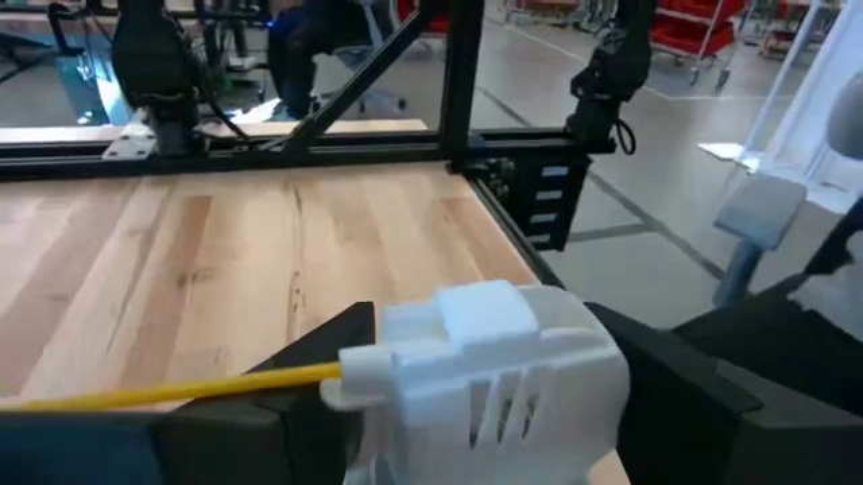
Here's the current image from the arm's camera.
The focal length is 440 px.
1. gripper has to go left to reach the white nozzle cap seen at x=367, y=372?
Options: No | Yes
Yes
